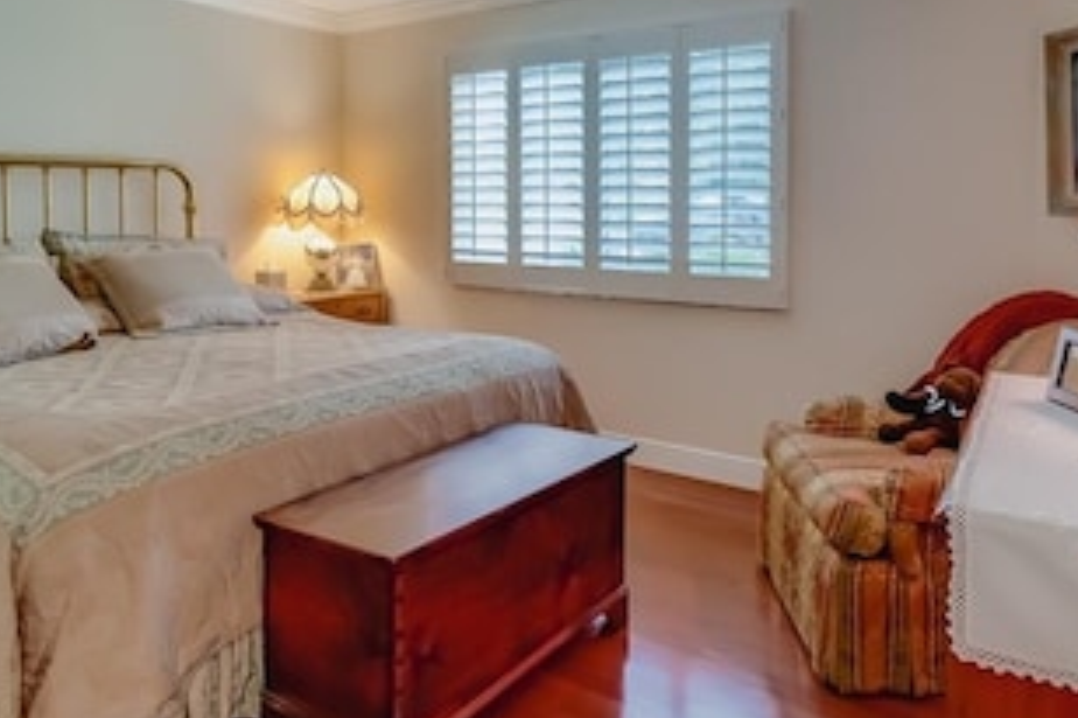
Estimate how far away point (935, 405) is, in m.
2.713
